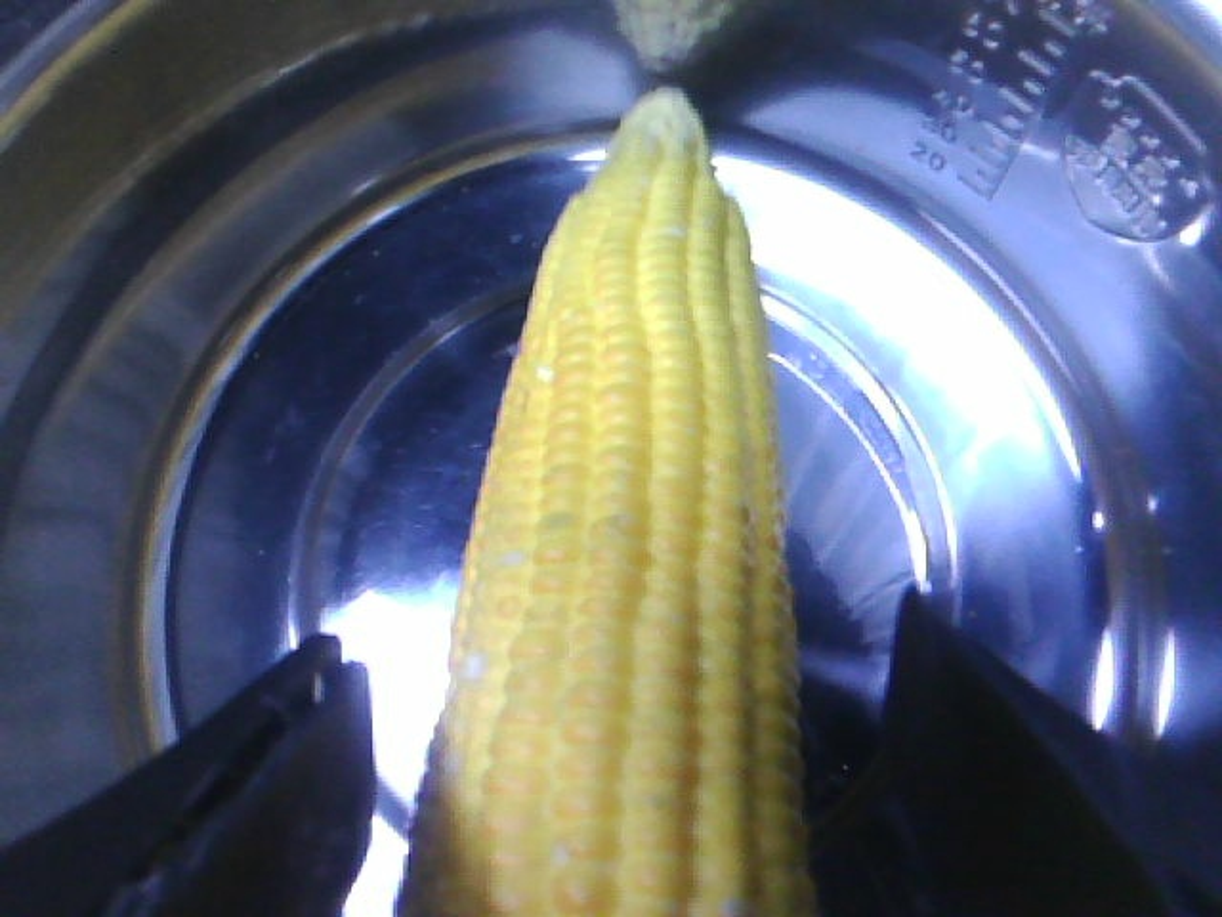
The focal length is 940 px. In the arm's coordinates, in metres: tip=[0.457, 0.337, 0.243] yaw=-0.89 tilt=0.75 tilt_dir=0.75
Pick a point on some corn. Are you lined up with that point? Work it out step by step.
Corn: pixel (632, 629)
Where the gripper would land if lowered vertically: (629, 694)
Offset right in the picture ≈ 0.002 m
Offset up in the picture ≈ 0.004 m
Picture right, in the arm's axes = (cos(yaw), sin(yaw)) = (cos(-0.89), sin(-0.89)) = (0.629, -0.777)
Picture up, in the arm's axes = (-sin(yaw), cos(yaw)) = (0.777, 0.629)
Move = offset right × picture right + offset up × picture up = 0.002 × (0.629, -0.777) + 0.004 × (0.777, 0.629) = (0.004, 0.001) m
New position = tip + move = (0.457, 0.337) + (0.004, 0.001) = (0.461, 0.338) m
Distance to move = √(0.004² + 0.001²) = 0.004 m
Lined up (within 0.02 m)? 0.004 < 0.02, so yes
